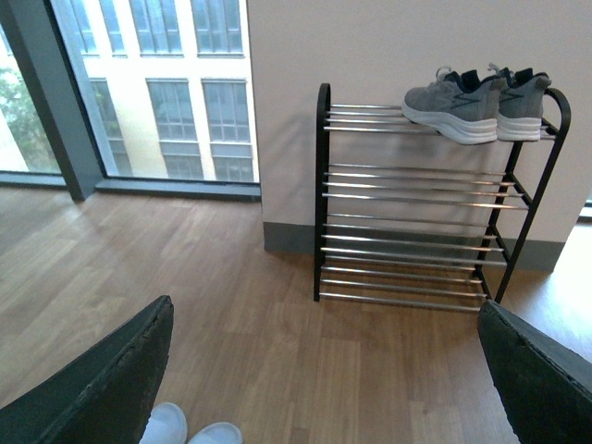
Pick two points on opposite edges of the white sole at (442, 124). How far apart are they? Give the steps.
True size ≈ 16.8 cm
Opposite edges: (405, 117), (497, 135)
Apparent size = √((497 − 405)² + (135 − 117)²) = 94 px
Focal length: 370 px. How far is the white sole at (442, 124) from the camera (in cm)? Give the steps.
Distance from the camera = focal length × true size ÷ apparent size = 370 × 16.8 ÷ 94 = 66.1 cm
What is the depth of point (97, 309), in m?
0.993
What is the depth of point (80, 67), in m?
1.437
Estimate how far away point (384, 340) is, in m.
0.883
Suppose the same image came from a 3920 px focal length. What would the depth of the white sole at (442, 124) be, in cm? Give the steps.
Distance from the camera = focal length × true size ÷ apparent size = 3920 × 16.8 ÷ 94 = 700.6 cm
